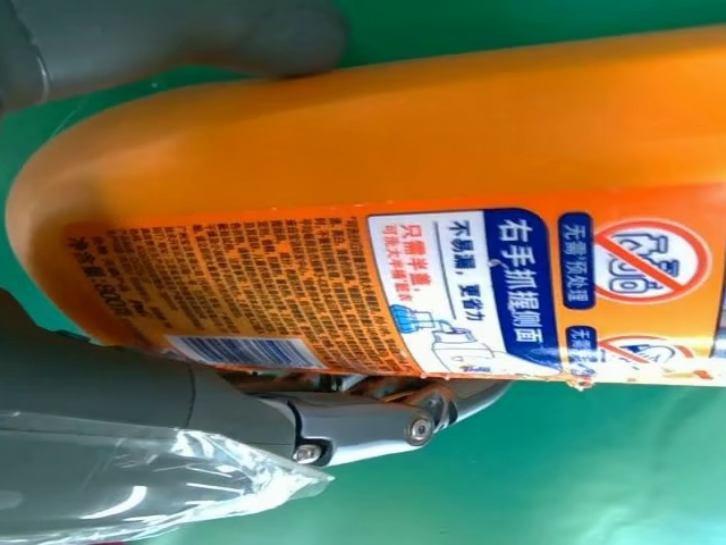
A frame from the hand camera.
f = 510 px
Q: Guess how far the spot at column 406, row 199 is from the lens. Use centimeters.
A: 9.2 cm
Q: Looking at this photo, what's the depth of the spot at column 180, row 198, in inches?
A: 4.2 in
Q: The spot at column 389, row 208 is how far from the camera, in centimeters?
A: 9.4 cm
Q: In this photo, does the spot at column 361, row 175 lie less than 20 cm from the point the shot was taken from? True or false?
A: true
